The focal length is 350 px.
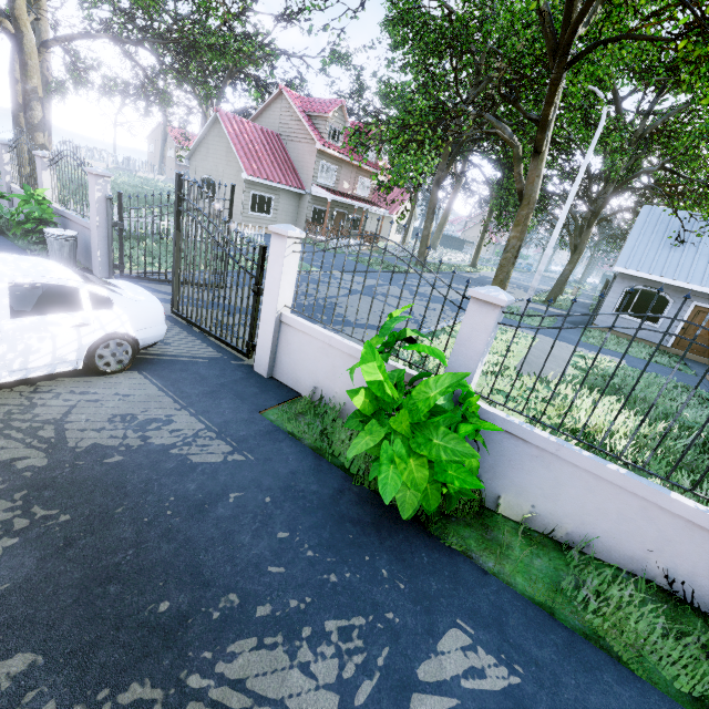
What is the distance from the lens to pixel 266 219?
24.5 meters

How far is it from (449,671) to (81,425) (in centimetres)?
455

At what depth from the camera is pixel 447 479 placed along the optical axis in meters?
3.46

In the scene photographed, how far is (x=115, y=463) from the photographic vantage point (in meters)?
3.84

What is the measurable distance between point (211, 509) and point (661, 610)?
4.55m

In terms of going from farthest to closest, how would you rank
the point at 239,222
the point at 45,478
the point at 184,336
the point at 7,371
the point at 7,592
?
the point at 239,222, the point at 184,336, the point at 7,371, the point at 45,478, the point at 7,592

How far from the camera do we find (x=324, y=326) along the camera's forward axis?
9.71 metres

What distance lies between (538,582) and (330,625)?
7.44 feet

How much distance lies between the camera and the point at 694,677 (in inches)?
121

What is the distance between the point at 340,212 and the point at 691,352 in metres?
24.0

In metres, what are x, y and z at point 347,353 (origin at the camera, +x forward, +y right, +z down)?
(5.34, -0.11, -0.01)

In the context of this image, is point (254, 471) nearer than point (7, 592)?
No

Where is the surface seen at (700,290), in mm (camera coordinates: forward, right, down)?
(15562, 15198, -2796)

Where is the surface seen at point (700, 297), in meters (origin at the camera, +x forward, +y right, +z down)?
(15.95, 15.58, -2.57)

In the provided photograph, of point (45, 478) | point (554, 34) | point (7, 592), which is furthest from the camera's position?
point (554, 34)

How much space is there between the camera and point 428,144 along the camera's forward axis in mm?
9930

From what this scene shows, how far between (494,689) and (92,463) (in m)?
4.23

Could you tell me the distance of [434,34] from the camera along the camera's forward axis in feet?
66.7

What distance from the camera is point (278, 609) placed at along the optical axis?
9.39ft

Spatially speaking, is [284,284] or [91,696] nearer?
[91,696]

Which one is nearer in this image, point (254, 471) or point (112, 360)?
point (254, 471)

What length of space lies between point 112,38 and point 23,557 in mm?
22196

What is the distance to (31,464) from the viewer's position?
3.58m
